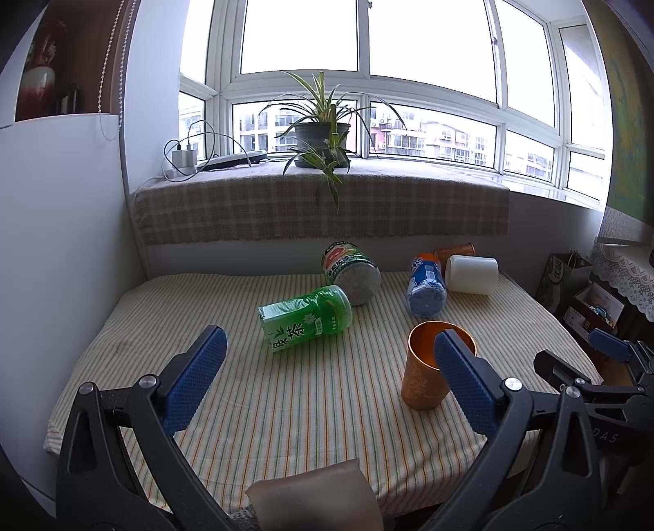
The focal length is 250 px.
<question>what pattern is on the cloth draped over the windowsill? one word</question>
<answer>Plaid</answer>
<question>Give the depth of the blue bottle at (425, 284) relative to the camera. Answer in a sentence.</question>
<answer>The camera is separated from the blue bottle at (425, 284) by 14.3 inches.</answer>
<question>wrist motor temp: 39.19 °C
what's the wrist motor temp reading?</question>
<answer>The wrist motor temp reads 39.19 °C.</answer>
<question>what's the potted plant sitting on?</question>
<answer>the cloth-covered windowsill</answer>
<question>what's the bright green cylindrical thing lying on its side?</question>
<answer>a drink can</answer>
